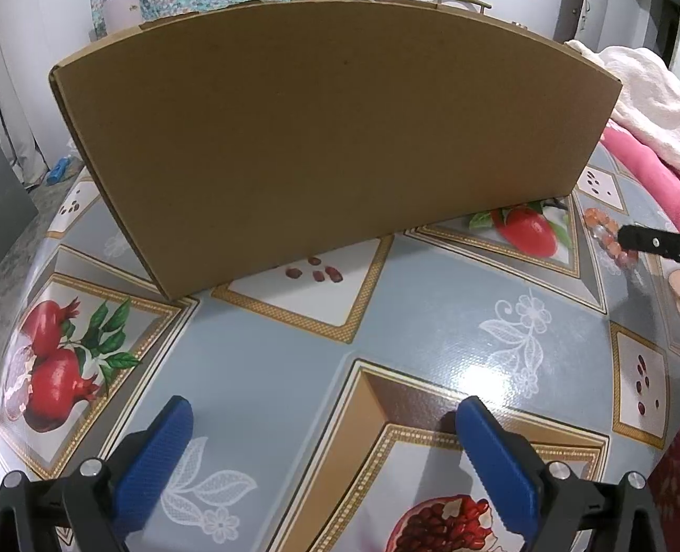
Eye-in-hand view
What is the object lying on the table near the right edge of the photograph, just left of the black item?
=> An orange beaded bracelet
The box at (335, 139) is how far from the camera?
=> 105 millimetres.
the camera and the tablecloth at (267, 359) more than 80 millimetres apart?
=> Yes.
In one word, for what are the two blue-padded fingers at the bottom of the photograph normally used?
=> Gripping
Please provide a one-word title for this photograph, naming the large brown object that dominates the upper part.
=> Box
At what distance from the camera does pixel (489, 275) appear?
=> 153 millimetres.
